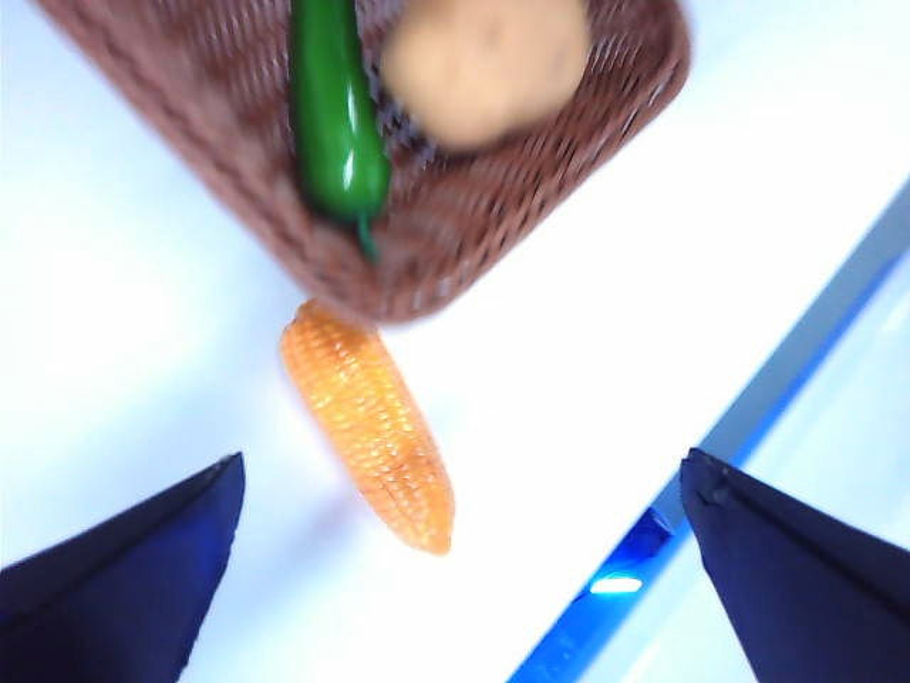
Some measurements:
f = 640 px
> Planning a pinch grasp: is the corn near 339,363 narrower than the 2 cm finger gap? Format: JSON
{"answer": false}
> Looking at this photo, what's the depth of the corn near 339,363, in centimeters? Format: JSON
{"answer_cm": 27.4}
